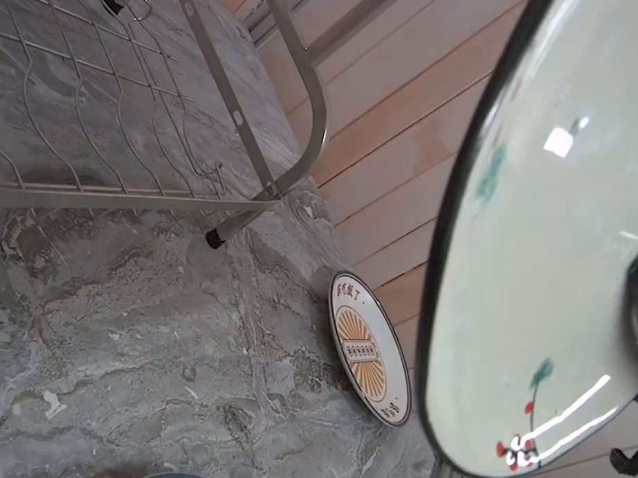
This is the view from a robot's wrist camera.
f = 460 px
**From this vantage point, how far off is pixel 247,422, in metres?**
Approx. 0.351 m.

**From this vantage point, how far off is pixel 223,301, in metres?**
Approx. 0.397 m.

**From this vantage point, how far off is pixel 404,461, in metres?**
Approx. 0.551 m.

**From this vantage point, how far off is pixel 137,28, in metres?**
Approx. 0.478 m.

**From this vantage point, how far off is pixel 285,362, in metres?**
Approx. 0.433 m.

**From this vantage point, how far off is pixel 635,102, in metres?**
Approx. 0.140 m.

